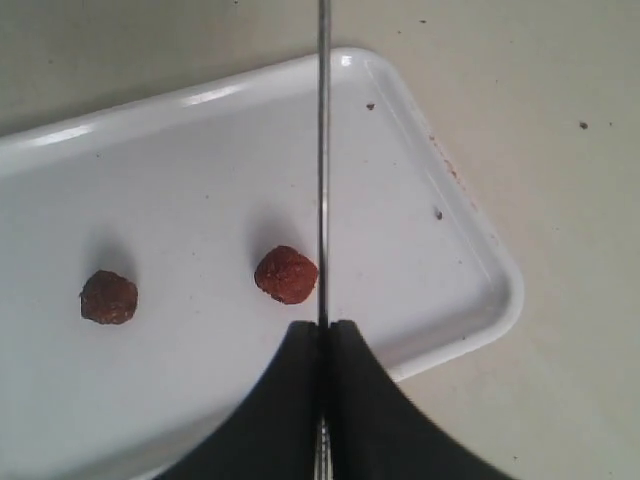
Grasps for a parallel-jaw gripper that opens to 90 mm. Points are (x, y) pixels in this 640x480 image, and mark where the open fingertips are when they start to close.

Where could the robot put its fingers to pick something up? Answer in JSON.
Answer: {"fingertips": [[70, 340], [149, 267]]}

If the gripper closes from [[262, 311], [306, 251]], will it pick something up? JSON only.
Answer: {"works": true}

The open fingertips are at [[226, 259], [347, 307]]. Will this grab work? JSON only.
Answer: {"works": true}

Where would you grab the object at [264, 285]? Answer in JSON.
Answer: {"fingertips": [[244, 256], [331, 307]]}

